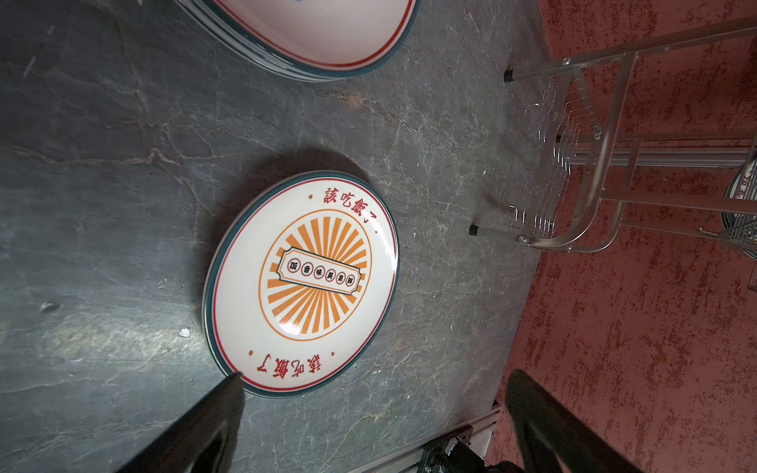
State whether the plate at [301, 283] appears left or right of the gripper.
left
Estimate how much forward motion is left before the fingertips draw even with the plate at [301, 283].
about 0.122 m
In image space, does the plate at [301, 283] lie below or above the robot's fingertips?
above
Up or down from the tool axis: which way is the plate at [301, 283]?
down
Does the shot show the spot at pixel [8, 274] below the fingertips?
no
